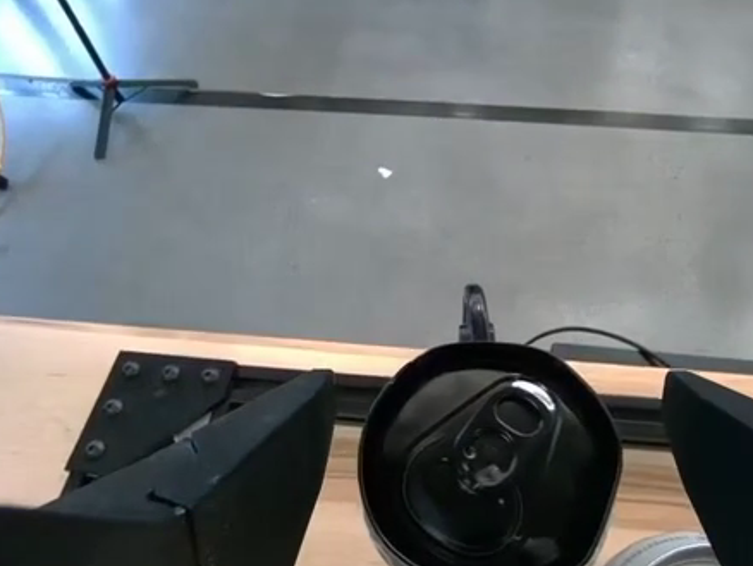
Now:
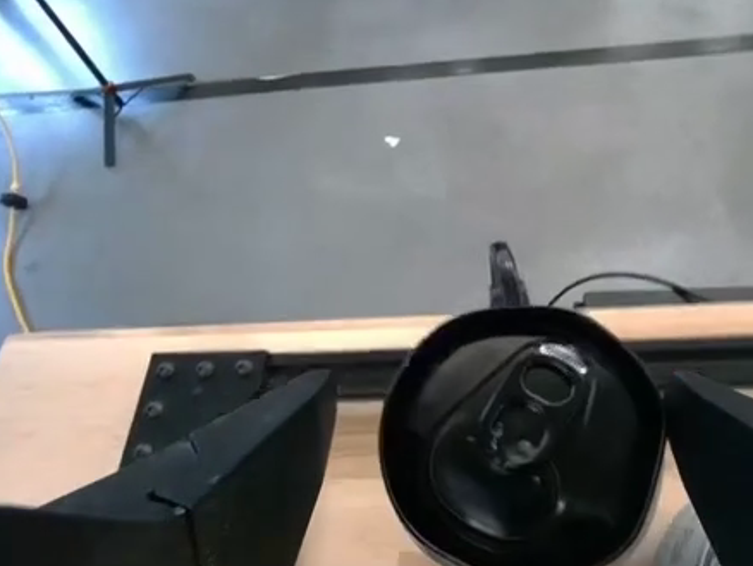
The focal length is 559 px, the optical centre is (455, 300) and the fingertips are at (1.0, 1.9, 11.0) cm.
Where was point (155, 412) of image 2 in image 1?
[114, 409]
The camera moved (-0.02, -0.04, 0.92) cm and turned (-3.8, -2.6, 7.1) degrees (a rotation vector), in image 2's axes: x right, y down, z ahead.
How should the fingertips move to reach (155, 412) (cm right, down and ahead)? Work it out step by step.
In image 1: (114, 409)
Lens distortion: small, but the point shifts too little to triangulate reliably
Estimated depth ~ 25.7 cm
Right of the camera = (x - centre x) * depth / focal length = (155 - 455) * 25.7 / 559 = -13.8 cm
Down from the camera = (y - centre y) * depth / focal length = (412 - 300) * 25.7 / 559 = 5.1 cm
Offset = (right, down, depth) - fingertips = (-13.8, 5.1, 25.7) - (1.0, 1.9, 11.0) = (-14.8, 3.2, 14.7) cm
Is that point where the fingertips would close? no
